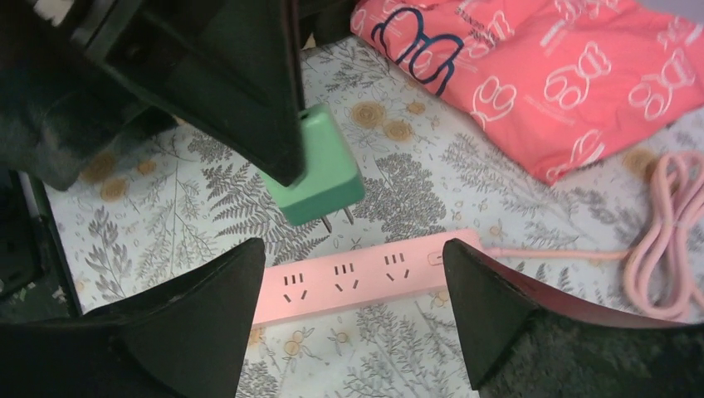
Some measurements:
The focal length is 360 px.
[request] Would the pink power strip lead if the teal plug and the pink power strip got reeled in toward the camera together?
1. yes
2. no
[reply] 2
[request] If I tell someone to run a cable straight from the camera to one object, which needs more cable, the pink power strip or the teal plug?
1. the teal plug
2. the pink power strip
[reply] 2
